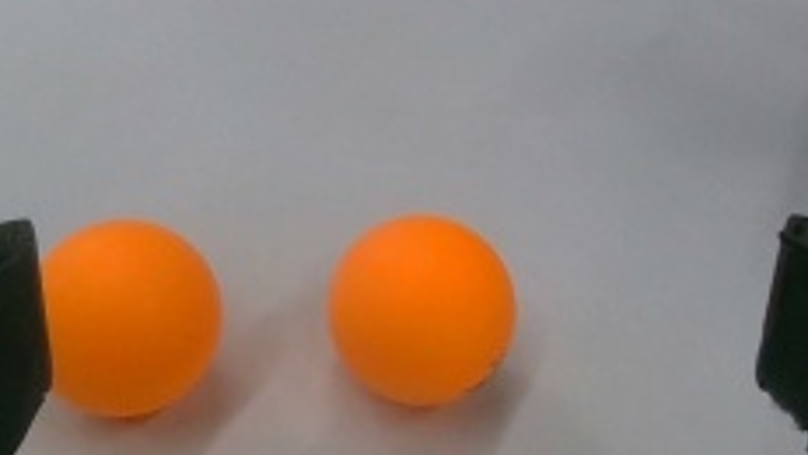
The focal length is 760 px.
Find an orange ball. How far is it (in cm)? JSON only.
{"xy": [421, 288], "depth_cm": 14.7}
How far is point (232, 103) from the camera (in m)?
0.259
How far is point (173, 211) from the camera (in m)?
0.215
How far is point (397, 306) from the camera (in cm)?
14.7
